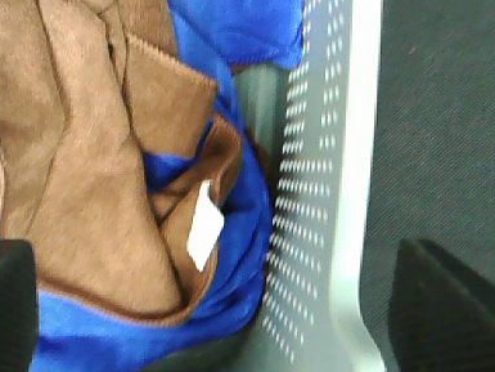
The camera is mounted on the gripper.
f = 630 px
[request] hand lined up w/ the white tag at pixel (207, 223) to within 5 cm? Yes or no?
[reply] No
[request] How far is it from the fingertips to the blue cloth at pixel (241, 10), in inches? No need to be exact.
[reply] 10 in
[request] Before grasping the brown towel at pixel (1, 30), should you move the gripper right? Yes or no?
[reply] No
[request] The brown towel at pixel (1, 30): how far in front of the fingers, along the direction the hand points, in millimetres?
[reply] 153 mm
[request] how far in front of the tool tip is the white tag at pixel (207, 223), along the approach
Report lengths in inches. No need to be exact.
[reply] 6 in
